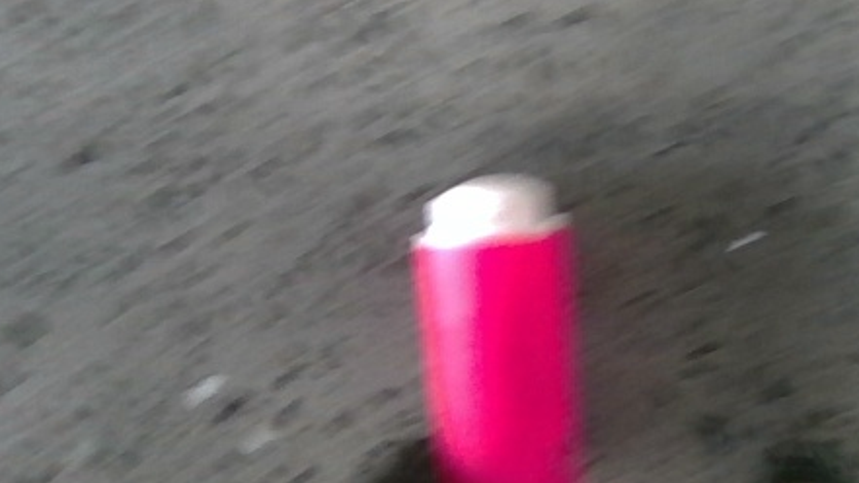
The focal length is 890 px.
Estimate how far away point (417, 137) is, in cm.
10.5
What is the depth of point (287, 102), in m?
0.107
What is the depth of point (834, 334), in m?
0.100
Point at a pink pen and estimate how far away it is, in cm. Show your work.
Pixel: (493, 244)
Edges: (438, 461), (576, 453)
Span in the image = √((576 - 438)² + (461 - 453)²) = 138 px
True span ≈ 1.4 cm
Distance from the camera = focal length · true span / span in the image = 890 · 1.4 / 138 = 9.0 cm
